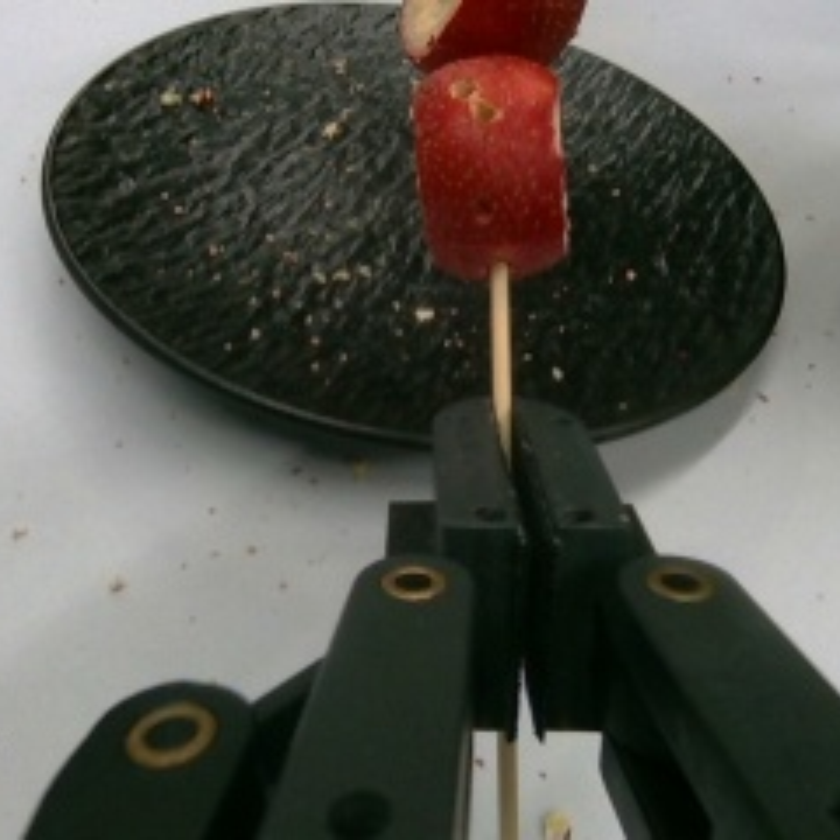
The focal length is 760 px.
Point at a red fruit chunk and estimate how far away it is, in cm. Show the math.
Pixel: (488, 134)
Edges: (484, 57), (496, 260)
Size in the image = √((496 − 484)² + (260 − 57)²) = 203 px
Physical size ≈ 2.6 cm
Depth = focal length × physical size / size in the image = 760 × 2.6 / 203 = 9.7 cm
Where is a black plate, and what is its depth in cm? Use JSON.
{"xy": [229, 201], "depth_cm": 21.4}
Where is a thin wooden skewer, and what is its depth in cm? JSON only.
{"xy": [509, 799], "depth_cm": 9.1}
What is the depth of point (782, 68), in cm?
35.7
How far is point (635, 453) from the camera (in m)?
0.191
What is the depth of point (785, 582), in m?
0.173
